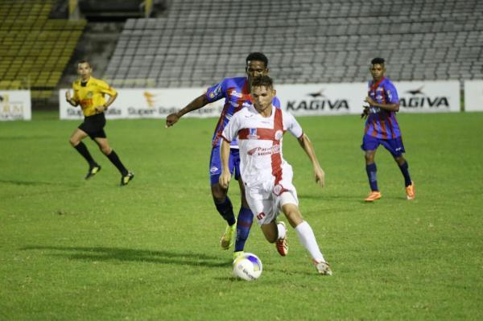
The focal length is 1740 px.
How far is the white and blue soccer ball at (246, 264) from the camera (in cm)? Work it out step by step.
Endpoints: (232, 266), (262, 266)
Actual size ≈ 25.3 cm
Size in the image = 262 - 232 = 30 px
Depth = focal length * actual size / size in the image = 1740 * 25.3 / 30 = 1467.4 cm
